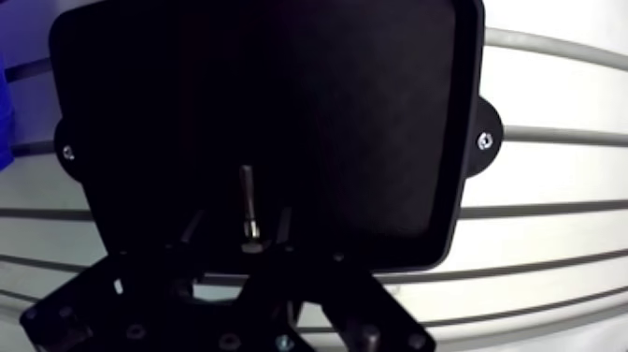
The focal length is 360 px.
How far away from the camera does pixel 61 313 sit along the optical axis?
9.0 centimetres

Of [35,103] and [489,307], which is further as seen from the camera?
[489,307]

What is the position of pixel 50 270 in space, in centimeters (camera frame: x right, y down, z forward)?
(-21.1, 6.9, 23.0)

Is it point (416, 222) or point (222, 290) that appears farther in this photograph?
point (222, 290)

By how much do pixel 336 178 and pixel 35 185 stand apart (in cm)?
20.1

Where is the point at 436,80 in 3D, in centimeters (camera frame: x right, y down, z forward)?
(5.7, -4.7, 15.1)

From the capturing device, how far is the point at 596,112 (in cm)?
15.8

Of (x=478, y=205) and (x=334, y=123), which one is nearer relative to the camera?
(x=334, y=123)

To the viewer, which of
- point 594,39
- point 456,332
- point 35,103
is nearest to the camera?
point 594,39

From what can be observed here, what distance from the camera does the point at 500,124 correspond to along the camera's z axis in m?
0.157

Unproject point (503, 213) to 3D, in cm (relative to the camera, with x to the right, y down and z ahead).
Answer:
(11.8, 1.7, 19.7)

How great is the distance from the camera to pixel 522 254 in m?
0.210

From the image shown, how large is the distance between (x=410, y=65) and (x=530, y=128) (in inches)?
3.29

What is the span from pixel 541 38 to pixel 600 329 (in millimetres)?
292

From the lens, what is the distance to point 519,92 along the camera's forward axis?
6.18 inches

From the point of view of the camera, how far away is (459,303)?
232 mm

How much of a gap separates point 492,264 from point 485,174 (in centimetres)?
7.1

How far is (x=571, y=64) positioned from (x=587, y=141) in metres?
0.055

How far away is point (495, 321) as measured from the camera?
0.246 metres

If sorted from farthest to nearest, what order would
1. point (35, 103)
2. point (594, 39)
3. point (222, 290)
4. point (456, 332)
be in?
point (456, 332), point (222, 290), point (35, 103), point (594, 39)

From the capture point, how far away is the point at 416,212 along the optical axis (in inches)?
7.25

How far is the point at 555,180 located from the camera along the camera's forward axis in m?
0.181

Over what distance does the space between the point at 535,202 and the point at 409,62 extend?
12.2 centimetres
